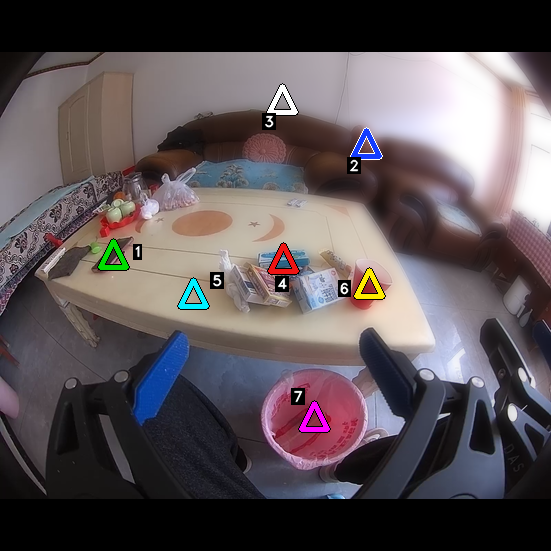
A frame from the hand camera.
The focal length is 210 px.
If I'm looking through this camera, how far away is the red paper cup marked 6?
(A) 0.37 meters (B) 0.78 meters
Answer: A
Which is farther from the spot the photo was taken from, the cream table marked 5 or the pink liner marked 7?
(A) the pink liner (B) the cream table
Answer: A
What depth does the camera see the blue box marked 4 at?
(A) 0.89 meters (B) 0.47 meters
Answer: B
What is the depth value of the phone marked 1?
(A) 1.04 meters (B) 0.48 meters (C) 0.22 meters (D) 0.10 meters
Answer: B
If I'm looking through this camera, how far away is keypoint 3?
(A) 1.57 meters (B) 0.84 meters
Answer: A
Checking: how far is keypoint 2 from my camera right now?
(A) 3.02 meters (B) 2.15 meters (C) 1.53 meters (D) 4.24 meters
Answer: C
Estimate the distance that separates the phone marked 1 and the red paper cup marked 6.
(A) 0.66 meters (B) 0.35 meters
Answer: A
